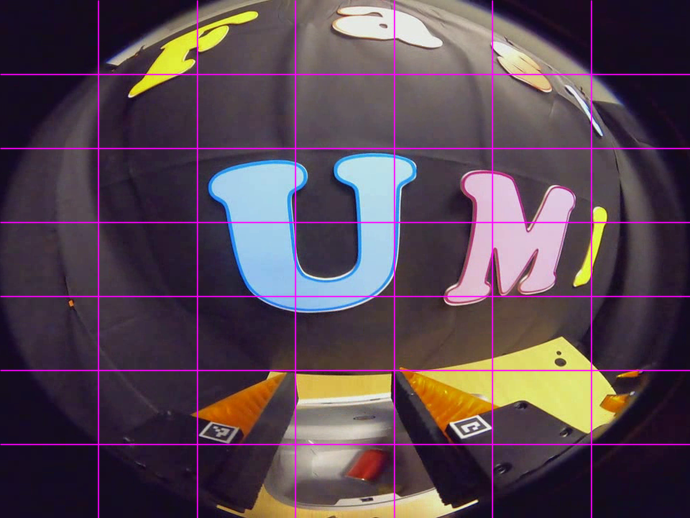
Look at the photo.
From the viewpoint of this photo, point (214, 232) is 35.8cm away.
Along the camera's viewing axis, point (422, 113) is 29.9cm out.
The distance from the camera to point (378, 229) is 37.6cm.
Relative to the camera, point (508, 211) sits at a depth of 36.3cm.
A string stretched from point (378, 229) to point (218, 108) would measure 38.1cm.
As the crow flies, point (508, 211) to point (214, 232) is 55.7cm.
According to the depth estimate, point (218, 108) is 26.9cm from the camera.
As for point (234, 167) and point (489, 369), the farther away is point (489, 369).
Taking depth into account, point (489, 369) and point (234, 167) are 89.6cm apart.
